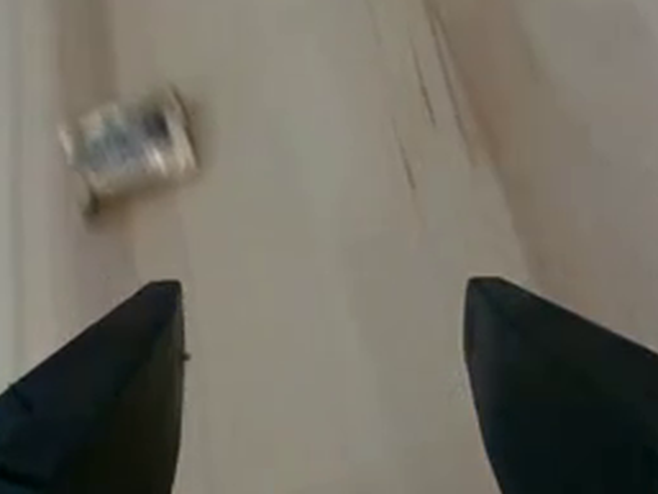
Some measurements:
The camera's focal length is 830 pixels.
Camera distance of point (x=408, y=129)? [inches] ~8.9 inches
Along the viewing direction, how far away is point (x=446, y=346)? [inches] ~8.0 inches
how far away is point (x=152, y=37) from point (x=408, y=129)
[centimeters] ~10.9 centimeters
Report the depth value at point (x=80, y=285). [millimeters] ~265 millimeters
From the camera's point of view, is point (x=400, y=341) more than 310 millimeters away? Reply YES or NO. NO
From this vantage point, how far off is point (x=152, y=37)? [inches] ~11.1 inches
